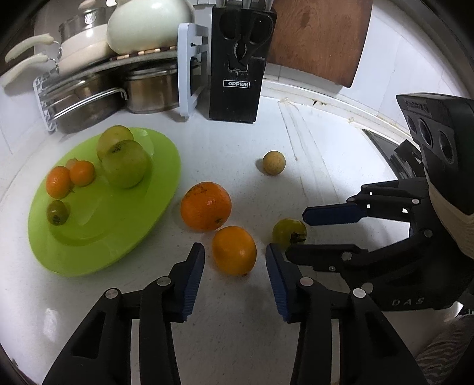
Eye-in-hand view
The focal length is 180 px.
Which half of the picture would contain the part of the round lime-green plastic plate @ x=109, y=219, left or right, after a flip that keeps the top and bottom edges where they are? Right.
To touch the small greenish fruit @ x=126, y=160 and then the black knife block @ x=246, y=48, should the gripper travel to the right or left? Right.
